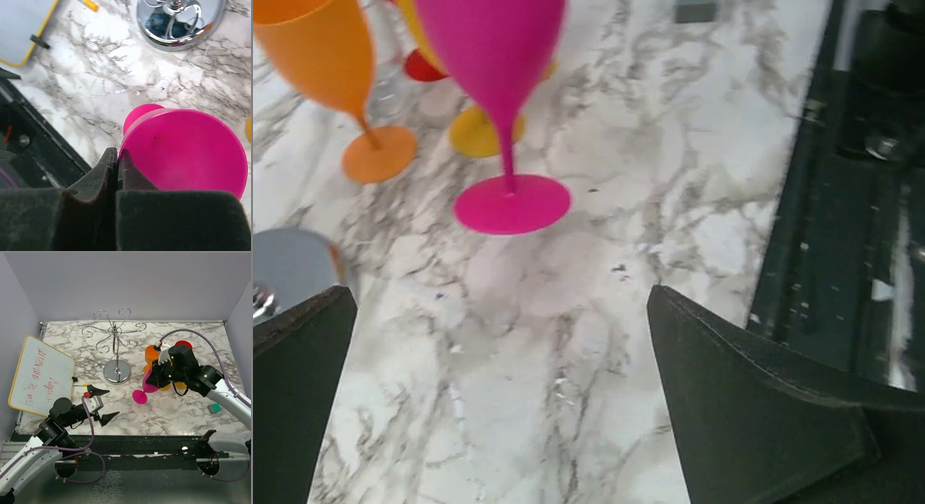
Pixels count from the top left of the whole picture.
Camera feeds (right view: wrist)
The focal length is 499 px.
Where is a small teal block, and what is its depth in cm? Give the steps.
Position in the image: (697, 0)
Endpoints: (676, 1), (717, 1)
Size in the image = 717 - 676 = 41 px
Physical size ≈ 4.2 cm
Distance from the camera = focal length * physical size / size in the image = 499 * 4.2 / 41 = 51.1 cm
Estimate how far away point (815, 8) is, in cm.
51.6
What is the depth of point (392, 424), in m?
0.330
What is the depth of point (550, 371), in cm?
33.5
